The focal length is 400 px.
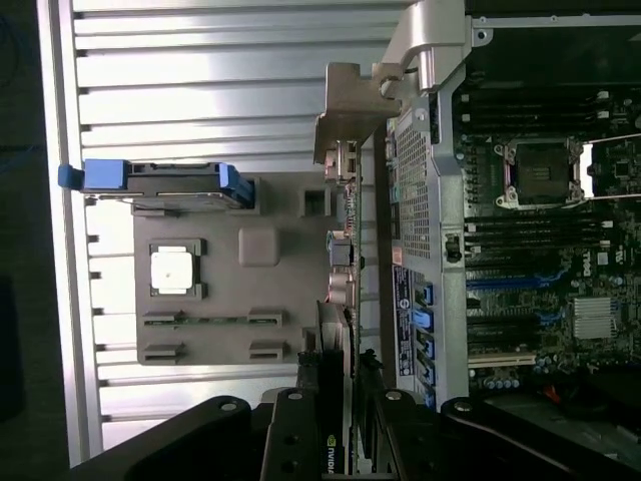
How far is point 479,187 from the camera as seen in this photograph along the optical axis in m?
0.421

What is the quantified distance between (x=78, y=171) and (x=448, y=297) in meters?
0.269

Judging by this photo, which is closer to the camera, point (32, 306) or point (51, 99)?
point (51, 99)

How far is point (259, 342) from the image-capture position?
43.1cm

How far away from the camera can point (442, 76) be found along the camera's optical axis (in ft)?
0.890

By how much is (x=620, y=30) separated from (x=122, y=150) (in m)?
0.460

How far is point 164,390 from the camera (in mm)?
438

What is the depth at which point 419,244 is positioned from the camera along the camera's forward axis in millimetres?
327

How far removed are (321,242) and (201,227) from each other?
13.0 centimetres

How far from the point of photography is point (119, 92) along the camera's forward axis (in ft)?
1.402

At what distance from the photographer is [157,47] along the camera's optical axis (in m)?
0.425

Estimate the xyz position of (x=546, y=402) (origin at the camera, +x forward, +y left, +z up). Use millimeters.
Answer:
(399, -232, -161)

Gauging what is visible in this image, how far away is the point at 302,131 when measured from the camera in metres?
0.433

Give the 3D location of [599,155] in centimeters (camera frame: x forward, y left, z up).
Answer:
(42.5, -30.5, 9.7)

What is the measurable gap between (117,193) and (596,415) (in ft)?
1.481

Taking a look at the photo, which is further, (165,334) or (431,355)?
(165,334)

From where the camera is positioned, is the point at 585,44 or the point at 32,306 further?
the point at 32,306
